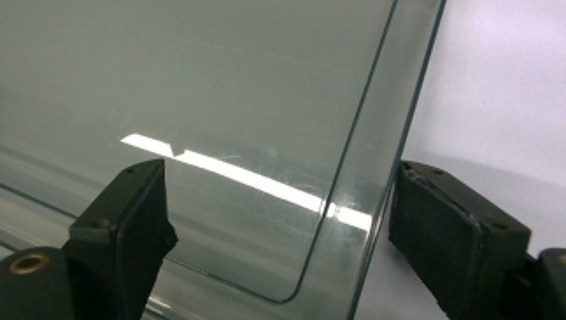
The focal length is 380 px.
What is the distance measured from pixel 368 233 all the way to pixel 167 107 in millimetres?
80

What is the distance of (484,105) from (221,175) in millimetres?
83

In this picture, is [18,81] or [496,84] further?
[18,81]

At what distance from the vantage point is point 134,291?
69 millimetres

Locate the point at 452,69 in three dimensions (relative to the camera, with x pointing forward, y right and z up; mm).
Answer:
(122, 52, 28)

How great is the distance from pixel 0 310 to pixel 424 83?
120mm

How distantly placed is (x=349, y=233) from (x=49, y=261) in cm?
8.1

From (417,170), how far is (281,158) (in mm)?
46

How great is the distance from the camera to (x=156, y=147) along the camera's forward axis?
0.131 metres

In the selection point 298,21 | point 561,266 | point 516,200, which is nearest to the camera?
point 561,266

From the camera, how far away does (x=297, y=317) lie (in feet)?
0.371

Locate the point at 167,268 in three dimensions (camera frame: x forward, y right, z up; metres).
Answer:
(0.121, -0.038, -0.036)

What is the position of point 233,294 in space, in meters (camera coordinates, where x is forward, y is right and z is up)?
(0.117, -0.015, -0.042)

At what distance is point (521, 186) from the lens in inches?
4.46

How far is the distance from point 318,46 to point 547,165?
76 mm

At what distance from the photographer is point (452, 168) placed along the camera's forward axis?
0.117m

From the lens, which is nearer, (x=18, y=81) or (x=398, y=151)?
(x=398, y=151)

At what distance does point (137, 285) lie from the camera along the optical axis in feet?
0.230

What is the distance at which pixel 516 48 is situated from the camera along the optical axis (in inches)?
4.74

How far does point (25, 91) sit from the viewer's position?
0.475 feet

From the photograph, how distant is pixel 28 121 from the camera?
0.142m

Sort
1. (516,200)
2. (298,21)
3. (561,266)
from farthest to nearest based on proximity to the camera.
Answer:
(298,21) > (516,200) > (561,266)

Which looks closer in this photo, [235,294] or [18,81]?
[235,294]
